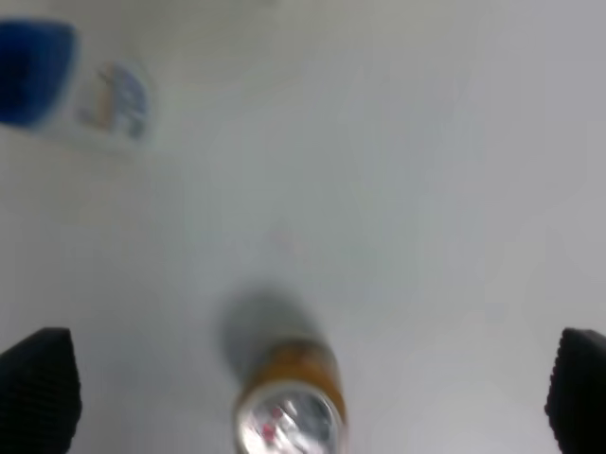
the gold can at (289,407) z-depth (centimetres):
30
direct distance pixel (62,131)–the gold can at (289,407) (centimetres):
18
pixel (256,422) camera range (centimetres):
30
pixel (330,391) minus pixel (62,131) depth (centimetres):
5
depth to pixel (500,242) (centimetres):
39
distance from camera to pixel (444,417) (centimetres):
40
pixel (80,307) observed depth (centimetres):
39
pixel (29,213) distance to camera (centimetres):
39
